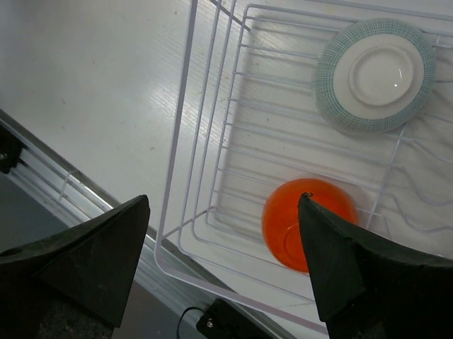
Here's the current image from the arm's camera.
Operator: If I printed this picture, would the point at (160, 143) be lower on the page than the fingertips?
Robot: no
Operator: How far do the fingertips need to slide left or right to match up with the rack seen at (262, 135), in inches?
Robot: 1.6 to the right
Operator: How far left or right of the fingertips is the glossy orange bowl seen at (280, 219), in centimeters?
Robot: 5.6 to the right
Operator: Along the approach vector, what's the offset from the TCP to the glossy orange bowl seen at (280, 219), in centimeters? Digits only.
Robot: 6.4
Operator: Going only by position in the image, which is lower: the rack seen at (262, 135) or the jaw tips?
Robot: the jaw tips
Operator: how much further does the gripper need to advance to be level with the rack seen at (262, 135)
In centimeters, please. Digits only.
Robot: 17.3
